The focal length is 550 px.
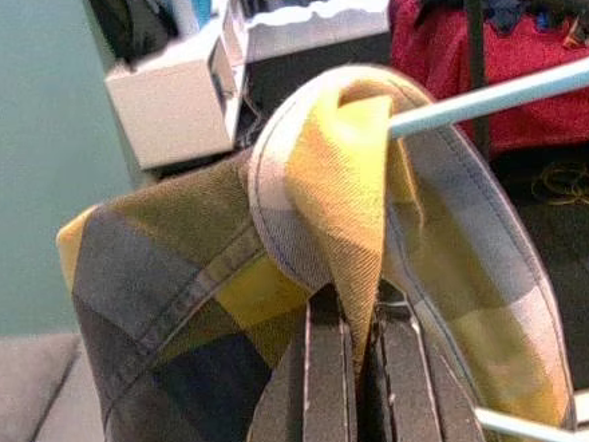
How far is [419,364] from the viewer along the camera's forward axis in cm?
7.6

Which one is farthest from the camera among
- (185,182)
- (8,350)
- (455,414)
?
(8,350)

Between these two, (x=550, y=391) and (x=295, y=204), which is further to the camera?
(x=550, y=391)

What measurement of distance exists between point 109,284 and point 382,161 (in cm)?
6.9

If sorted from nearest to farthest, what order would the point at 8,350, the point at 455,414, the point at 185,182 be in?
the point at 455,414 → the point at 185,182 → the point at 8,350

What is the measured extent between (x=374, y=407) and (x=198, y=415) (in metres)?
0.06

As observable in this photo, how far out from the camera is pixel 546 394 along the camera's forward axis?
13.6 cm

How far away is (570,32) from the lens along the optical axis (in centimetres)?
127.3

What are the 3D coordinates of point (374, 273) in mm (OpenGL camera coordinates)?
(12, -8, -81)

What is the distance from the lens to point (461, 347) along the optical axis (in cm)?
12.3

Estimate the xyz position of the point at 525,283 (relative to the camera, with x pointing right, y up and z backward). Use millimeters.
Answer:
(52, -14, -119)

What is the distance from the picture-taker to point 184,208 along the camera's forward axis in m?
0.11

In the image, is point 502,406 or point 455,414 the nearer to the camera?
point 455,414

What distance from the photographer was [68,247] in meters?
0.12

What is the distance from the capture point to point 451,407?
71 mm

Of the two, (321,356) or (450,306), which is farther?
(450,306)

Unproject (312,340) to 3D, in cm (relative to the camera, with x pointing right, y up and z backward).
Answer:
(0.3, -1.8, -8.0)

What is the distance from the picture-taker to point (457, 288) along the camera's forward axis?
4.67 inches

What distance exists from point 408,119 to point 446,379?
0.133 feet

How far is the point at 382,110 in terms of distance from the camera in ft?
0.28

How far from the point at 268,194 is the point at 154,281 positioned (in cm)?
3.8

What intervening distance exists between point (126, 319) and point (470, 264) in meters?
0.08
